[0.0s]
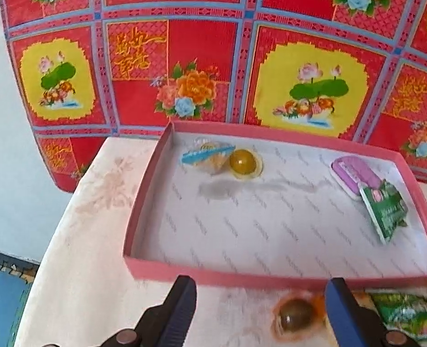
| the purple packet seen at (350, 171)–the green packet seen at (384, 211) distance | 6.8 cm. |
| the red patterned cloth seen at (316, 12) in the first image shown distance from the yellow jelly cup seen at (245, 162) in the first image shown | 16.4 cm. |
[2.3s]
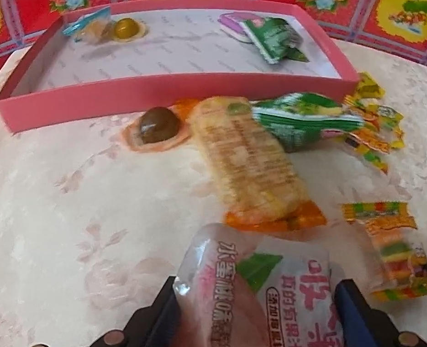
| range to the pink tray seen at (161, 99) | 18.5 cm. |
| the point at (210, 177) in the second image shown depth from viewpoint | 16.2 cm. |
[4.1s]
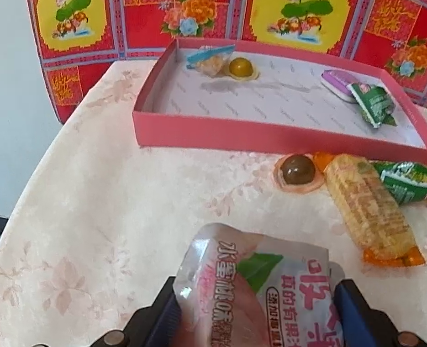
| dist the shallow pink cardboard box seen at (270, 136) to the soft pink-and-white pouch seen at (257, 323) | 15.0 cm. |
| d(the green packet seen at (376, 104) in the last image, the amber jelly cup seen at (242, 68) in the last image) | 15.0 cm. |
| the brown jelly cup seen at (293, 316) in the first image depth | 17.1 cm. |
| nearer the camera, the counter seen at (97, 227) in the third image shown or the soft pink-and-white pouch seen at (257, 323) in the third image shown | The soft pink-and-white pouch. |
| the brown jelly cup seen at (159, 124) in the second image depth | 17.0 cm. |
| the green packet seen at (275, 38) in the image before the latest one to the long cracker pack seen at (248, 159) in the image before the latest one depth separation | 7.2 cm. |
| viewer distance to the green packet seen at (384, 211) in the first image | 21.9 cm. |
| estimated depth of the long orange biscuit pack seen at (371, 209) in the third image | 16.2 cm. |
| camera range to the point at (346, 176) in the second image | 16.8 cm. |
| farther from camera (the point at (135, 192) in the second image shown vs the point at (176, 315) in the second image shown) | The point at (135, 192) in the second image shown. |
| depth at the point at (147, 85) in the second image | 17.3 cm. |
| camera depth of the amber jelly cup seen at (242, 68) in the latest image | 30.0 cm. |
